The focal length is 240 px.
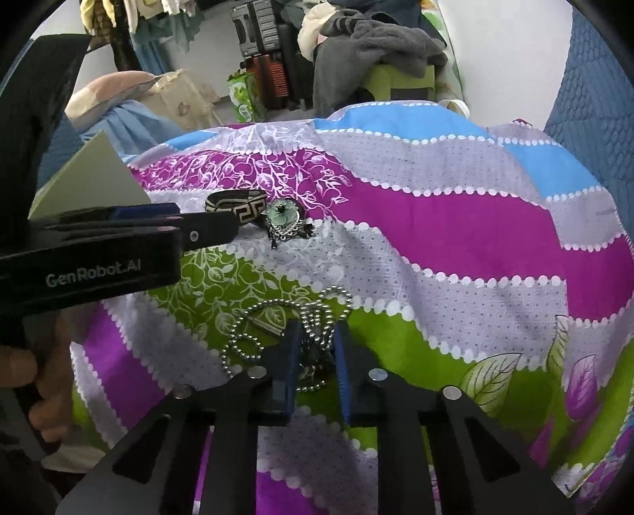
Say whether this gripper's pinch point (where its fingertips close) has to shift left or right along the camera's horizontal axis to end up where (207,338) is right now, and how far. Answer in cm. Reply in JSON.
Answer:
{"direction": "left", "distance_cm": 6.6}

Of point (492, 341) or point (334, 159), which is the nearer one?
point (492, 341)

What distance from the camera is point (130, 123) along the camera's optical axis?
37.6 centimetres

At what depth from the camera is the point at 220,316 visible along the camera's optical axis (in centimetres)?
13.9

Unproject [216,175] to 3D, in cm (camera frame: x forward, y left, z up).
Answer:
(21.1, 9.6, 8.6)

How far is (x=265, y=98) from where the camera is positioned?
1306 millimetres

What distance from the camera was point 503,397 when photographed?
0.084 meters

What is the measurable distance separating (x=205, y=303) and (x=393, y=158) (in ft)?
0.601

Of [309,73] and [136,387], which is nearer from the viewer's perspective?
[136,387]

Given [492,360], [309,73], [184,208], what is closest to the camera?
[492,360]

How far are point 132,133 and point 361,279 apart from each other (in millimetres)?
614

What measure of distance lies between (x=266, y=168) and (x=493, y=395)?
24.8cm

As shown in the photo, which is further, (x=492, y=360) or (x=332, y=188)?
(x=332, y=188)

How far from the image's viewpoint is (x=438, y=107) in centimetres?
18.5

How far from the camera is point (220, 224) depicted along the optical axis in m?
0.130

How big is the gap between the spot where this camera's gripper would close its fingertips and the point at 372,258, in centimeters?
5.0

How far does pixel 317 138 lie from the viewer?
0.653 ft

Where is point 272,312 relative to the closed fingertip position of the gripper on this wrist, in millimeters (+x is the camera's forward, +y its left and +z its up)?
(10, 27, 8)

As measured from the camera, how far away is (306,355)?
0.381 feet

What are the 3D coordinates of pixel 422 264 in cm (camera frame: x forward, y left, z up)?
(14.5, -6.8, -0.1)

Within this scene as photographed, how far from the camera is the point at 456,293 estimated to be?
0.128 m

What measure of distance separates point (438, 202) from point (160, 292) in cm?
21.1

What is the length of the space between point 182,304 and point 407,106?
27.3 centimetres

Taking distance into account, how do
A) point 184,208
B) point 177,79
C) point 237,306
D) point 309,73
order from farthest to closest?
point 309,73 → point 177,79 → point 184,208 → point 237,306

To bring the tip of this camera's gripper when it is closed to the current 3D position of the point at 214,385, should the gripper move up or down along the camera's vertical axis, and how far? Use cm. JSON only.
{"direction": "down", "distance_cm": 3.1}

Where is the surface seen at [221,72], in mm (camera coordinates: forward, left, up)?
(1565, 852, 1732)

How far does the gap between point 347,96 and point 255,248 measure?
0.537 metres
